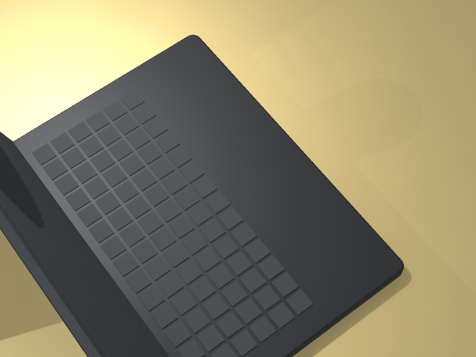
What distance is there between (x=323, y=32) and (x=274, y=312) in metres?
0.297

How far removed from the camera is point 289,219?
758 millimetres

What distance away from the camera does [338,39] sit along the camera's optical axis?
33.92 inches

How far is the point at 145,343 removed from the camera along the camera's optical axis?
0.655 m

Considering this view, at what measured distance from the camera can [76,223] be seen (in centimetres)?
76.0

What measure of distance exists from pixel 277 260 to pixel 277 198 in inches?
2.32

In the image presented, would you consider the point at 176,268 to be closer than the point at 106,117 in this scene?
Yes

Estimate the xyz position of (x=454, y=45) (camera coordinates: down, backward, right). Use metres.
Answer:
(-0.129, -0.855, 0.210)

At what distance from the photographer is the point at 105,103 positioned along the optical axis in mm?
817

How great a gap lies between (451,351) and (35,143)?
403 millimetres

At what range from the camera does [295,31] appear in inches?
34.12

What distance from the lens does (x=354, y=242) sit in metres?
0.747

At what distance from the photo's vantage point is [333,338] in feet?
2.364

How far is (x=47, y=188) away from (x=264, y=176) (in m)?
0.190

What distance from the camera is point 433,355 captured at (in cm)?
71.3

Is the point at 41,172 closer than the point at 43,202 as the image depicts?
No

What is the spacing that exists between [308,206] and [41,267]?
285 millimetres

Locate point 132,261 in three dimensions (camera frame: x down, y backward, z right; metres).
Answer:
(0.070, -0.741, -0.088)

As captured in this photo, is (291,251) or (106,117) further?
(106,117)

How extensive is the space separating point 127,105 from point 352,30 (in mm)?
234

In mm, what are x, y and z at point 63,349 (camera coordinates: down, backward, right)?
(140, -720, -142)
